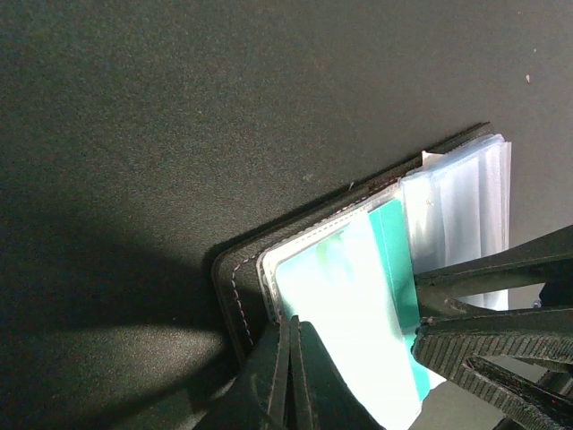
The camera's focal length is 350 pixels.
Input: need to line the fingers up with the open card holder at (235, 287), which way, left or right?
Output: Left
